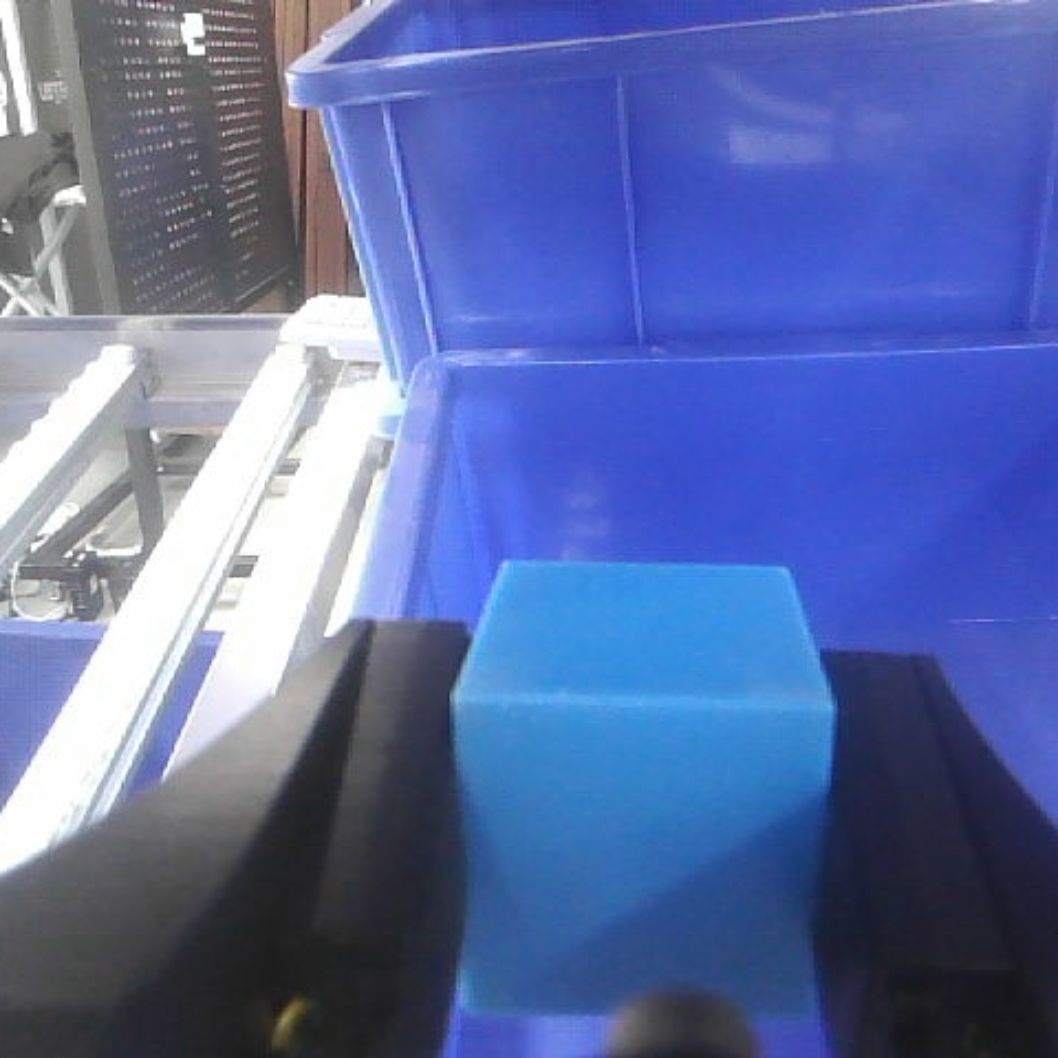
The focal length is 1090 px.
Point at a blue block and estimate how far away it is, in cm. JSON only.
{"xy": [644, 706], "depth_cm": 9.7}
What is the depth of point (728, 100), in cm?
47.3
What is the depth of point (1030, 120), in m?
0.483
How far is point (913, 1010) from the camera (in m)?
0.073
